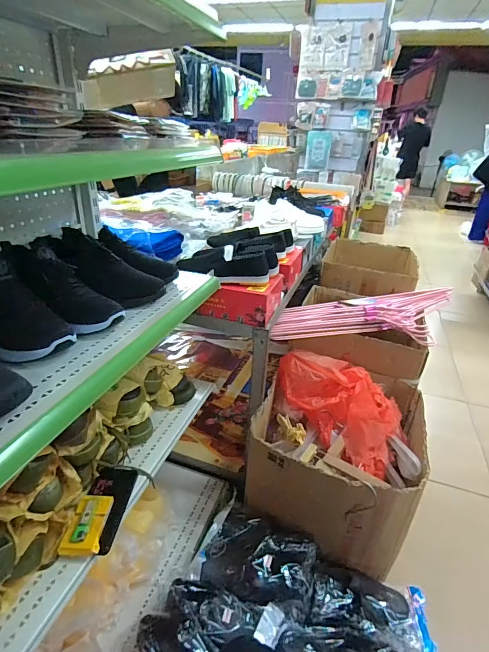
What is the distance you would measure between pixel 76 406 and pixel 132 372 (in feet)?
1.12

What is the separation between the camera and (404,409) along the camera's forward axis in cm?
114.5

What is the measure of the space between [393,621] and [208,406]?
86.7 cm

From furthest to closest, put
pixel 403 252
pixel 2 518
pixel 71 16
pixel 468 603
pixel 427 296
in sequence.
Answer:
pixel 403 252 > pixel 427 296 > pixel 468 603 > pixel 71 16 > pixel 2 518

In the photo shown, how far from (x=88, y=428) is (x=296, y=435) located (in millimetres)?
593

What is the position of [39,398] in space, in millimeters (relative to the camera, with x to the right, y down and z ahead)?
(-262, 93, 465)

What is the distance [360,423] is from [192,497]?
21.50 inches

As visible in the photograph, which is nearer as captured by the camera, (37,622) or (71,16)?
(37,622)

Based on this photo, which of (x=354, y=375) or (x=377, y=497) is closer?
(x=377, y=497)

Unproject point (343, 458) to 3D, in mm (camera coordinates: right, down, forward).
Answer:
(274, 365, 1009)

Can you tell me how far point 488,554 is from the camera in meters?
1.17

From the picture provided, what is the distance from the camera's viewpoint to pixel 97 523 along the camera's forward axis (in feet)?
2.03

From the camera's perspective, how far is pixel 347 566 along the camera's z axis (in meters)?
0.96

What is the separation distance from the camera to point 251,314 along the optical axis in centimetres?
91.0

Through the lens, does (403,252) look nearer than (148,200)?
No

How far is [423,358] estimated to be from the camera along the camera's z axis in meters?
1.11

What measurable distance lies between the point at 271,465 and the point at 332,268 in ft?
2.81

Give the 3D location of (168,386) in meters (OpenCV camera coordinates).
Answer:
(-0.187, 0.150, 0.897)

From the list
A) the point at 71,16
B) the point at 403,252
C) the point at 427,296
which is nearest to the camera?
the point at 71,16

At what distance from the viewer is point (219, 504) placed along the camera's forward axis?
1.09 meters

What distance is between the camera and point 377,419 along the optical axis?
99.3 cm

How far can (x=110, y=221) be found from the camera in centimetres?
105.0

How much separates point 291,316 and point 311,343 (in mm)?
128
